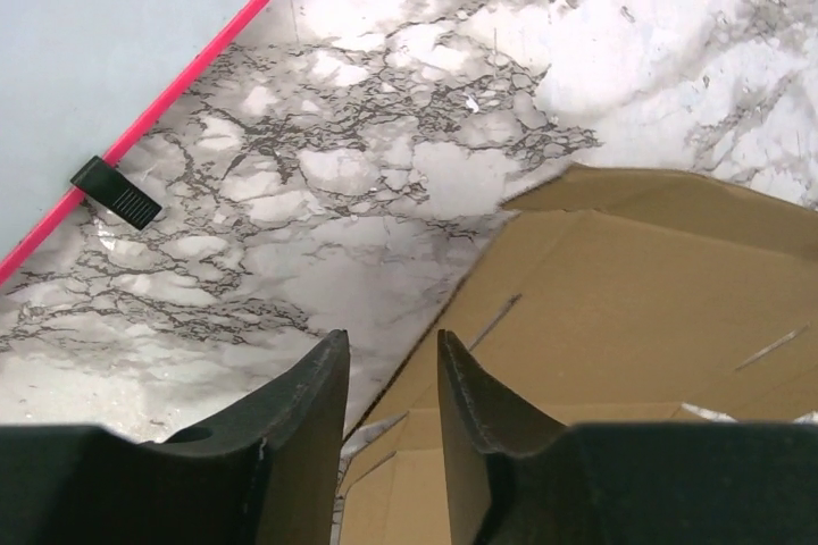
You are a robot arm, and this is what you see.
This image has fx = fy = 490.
Assuming the camera doesn't move, which way should the whiteboard seen at (51, 68) be pushed sideways so it sits in the horizontal centre of the image? right
Hey, is the small black clip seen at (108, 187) off to the left of your fingertips? Yep.
fingertips short of the small black clip after moving the gripper 4 centimeters forward? Yep.
vertically in the picture, does the whiteboard seen at (51, 68) go down or up to reach the small black clip? down
